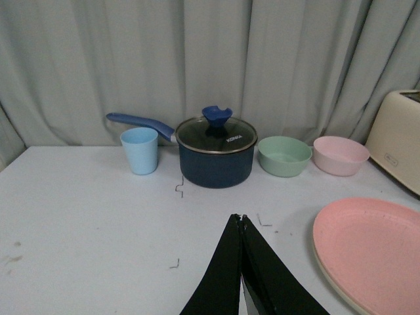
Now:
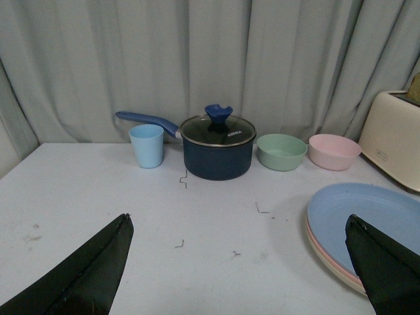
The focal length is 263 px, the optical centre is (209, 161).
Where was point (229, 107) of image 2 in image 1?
[228, 110]
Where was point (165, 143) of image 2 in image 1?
[159, 146]
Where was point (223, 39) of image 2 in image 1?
[221, 35]
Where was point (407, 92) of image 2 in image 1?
[418, 91]
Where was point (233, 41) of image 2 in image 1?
[233, 37]
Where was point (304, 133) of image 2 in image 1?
[308, 135]
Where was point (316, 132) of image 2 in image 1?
[321, 133]
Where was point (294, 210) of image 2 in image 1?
[299, 222]
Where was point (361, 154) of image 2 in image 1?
[369, 159]
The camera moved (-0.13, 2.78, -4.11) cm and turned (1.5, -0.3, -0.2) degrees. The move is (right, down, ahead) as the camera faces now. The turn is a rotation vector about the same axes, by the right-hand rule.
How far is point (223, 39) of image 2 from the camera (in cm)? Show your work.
Match in image 1: (221, 35)
Lens distortion: small
With the camera's turn undone = (221, 35) rotated by (-1.5, 0.3, 0.2) degrees = (223, 43)
Shift in y = 43 − 39 = 4 px, too small to triangulate
Depth by eye ≈ 54.8 cm
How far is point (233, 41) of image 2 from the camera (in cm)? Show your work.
Match in image 1: (233, 37)
Lens distortion: small
With the camera's turn undone = (233, 37) rotated by (-1.5, 0.3, 0.2) degrees = (235, 45)
Shift in y = 45 − 41 = 4 px, too small to triangulate
Depth by eye ≈ 55.2 cm
